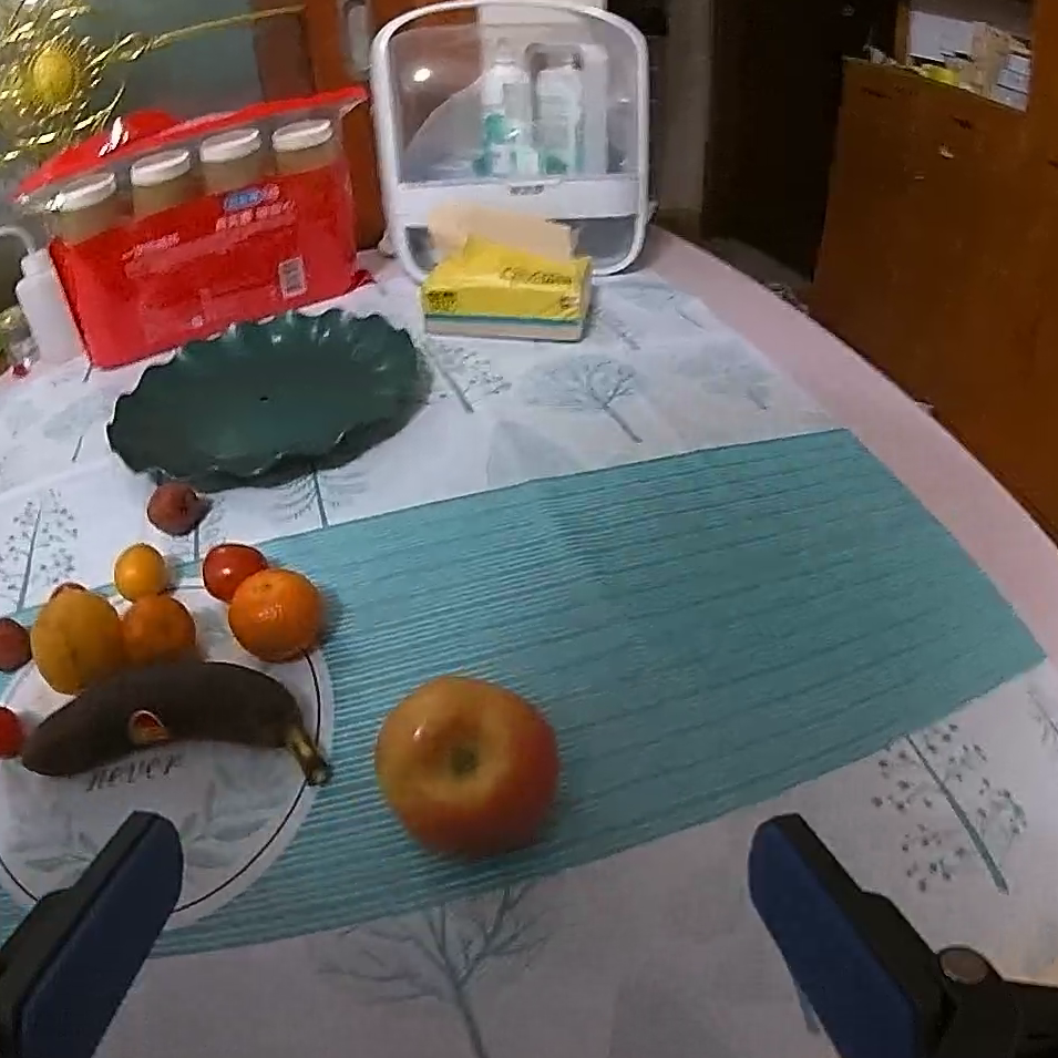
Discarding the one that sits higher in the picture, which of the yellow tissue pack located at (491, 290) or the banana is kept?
the banana

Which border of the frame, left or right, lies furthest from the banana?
right

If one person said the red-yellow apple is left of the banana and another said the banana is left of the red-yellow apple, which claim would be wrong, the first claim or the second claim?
the first claim

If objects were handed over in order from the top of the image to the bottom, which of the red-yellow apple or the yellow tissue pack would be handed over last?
the red-yellow apple

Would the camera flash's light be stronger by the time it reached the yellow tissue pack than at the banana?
no

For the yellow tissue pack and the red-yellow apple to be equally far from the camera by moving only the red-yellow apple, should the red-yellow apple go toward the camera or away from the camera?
away from the camera

